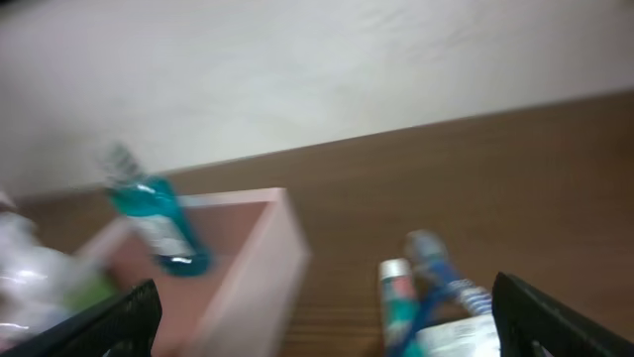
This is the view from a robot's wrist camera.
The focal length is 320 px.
breadth of the teal bottle seen at [142, 193] ... 56 millimetres
length (the teal bottle seen at [142, 193]) ... 172 millimetres
camera-to-teal bottle seen at [142, 193] distance ... 323 millimetres
